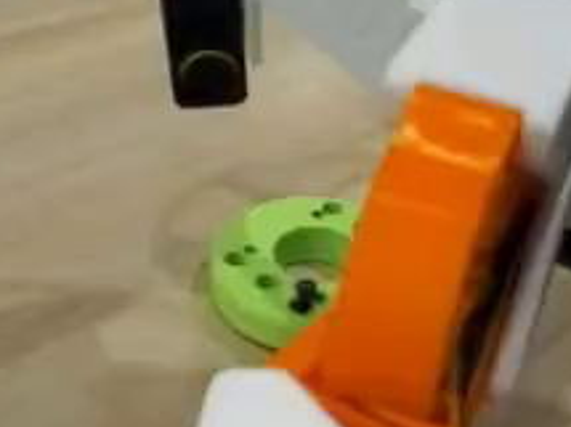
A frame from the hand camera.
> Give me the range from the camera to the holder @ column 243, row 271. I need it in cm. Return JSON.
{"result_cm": 40.4}
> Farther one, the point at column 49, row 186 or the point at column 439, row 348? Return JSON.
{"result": "point at column 49, row 186"}
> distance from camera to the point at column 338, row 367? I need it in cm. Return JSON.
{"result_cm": 13.5}
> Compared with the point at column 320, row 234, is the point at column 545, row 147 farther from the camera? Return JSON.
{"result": false}
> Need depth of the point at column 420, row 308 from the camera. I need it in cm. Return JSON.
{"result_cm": 11.9}
